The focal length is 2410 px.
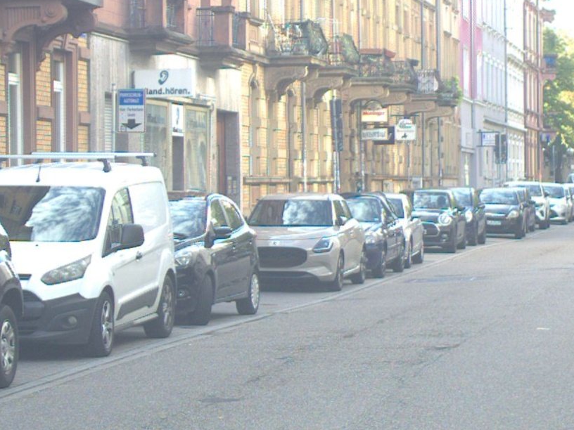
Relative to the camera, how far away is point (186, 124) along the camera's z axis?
46.2 meters

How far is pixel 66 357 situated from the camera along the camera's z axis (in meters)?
22.2

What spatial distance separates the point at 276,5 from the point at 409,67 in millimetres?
15352

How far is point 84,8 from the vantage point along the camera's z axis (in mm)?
35438

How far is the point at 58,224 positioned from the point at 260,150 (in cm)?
2918

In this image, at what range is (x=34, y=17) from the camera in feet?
117

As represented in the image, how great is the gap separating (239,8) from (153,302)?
26.1 meters

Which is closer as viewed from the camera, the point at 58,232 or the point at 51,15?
the point at 58,232

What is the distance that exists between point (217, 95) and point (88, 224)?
2452cm

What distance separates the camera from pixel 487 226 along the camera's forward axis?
196 feet

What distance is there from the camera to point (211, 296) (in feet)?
88.6

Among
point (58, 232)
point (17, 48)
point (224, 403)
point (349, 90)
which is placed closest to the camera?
point (224, 403)

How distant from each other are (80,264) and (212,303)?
209 inches

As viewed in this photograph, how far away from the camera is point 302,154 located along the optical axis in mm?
59016

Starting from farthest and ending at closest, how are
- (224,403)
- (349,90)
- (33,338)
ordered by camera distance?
(349,90) → (33,338) → (224,403)

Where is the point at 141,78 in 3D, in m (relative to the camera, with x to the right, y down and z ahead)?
(-2.56, -2.39, 42.38)

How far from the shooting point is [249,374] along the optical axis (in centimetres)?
2011

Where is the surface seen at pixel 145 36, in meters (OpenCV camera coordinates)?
(-2.53, -3.16, 42.94)

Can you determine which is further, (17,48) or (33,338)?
(17,48)

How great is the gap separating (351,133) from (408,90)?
5.10m

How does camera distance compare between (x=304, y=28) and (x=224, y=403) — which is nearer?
(x=224, y=403)

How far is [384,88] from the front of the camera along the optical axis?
230 ft

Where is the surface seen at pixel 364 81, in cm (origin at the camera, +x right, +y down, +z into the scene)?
(202, -348, 6369)
